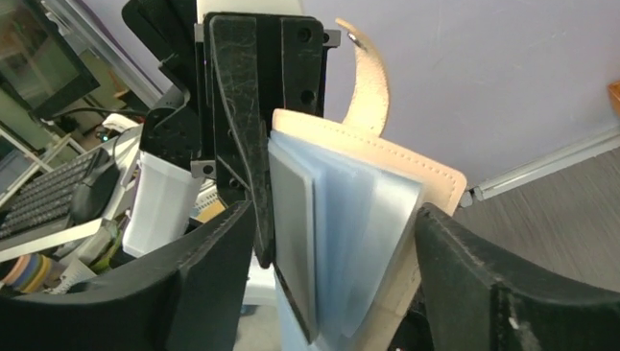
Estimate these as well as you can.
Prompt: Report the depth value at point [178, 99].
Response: 33cm

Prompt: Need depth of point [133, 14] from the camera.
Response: 29cm

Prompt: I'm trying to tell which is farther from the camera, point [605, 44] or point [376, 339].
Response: Point [605, 44]

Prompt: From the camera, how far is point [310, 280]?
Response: 16cm

